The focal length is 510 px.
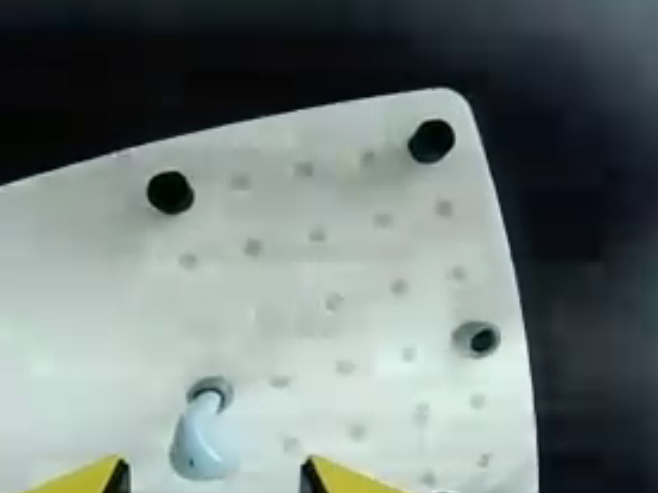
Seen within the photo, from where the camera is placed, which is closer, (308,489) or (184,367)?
(308,489)

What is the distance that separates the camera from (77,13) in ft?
0.53

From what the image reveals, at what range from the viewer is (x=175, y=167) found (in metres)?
0.15

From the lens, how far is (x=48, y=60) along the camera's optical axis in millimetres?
157

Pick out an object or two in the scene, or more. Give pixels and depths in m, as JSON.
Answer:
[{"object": "earbud", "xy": [201, 434], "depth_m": 0.113}, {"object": "board", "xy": [332, 265], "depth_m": 0.150}]

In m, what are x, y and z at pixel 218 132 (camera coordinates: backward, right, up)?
(-0.152, -0.034, 0.036)

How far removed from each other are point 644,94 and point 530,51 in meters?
0.06

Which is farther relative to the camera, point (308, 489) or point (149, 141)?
point (149, 141)

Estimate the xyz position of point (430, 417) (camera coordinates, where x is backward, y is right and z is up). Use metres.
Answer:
(-0.147, 0.032, -0.051)

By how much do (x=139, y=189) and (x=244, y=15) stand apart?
73 millimetres

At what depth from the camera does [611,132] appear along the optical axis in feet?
0.57

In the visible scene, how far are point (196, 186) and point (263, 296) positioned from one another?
39 millimetres

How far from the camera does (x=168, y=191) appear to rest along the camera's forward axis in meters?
0.14

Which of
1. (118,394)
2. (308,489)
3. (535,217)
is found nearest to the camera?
(308,489)

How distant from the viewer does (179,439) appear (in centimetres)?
11.1

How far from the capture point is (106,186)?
0.15 metres

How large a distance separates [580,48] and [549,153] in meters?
0.05

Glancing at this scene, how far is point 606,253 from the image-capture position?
0.545 feet
